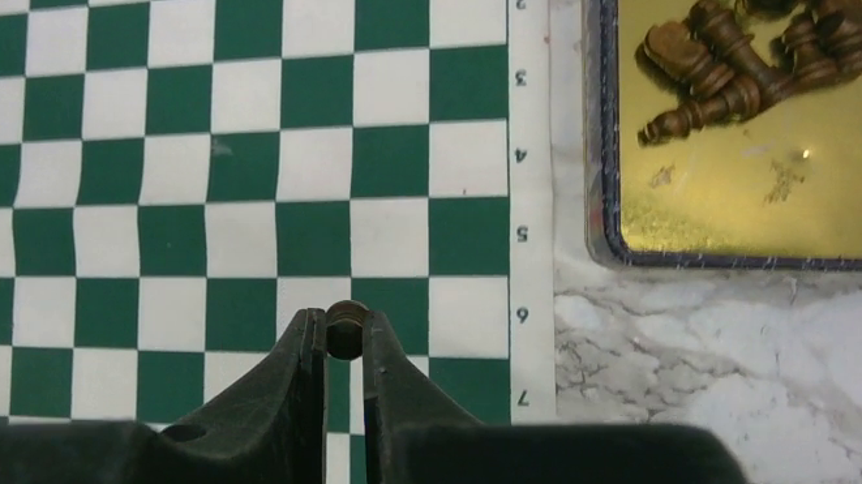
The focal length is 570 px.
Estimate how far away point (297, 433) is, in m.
0.08
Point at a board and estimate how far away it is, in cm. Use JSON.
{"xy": [243, 142], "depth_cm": 28.6}
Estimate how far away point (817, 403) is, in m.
0.24
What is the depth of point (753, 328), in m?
0.24
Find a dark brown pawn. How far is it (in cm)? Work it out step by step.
Location: (676, 52)
Edge pixels: (652, 27), (717, 90)
Size in the image = √((717 − 652)² + (90 − 27)²) = 91 px
Actual size ≈ 3.9 cm
Distance from the camera = focal length × actual size ÷ size in the image = 570 × 3.9 ÷ 91 = 24.4 cm
